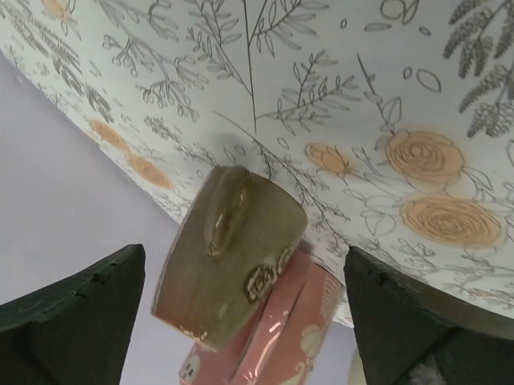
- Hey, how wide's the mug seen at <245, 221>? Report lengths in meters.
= 0.057
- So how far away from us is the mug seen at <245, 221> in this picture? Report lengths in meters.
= 0.192
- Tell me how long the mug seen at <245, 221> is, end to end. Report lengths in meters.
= 0.086
